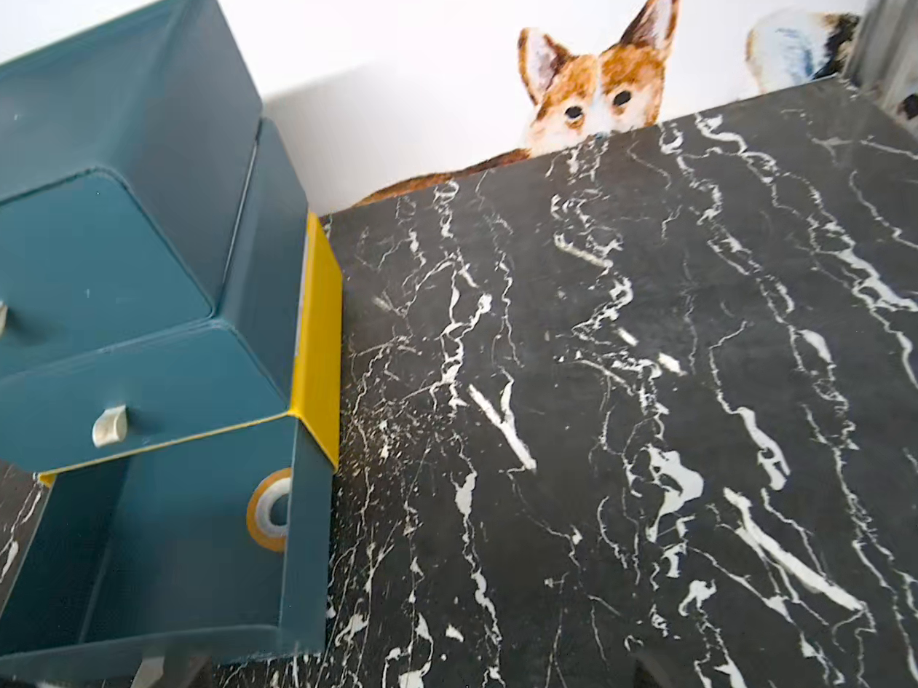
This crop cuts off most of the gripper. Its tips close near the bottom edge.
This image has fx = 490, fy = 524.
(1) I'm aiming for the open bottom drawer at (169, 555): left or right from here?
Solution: Left
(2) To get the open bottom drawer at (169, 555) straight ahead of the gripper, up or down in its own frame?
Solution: Down
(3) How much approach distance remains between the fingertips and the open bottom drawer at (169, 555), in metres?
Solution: 0.202 meters
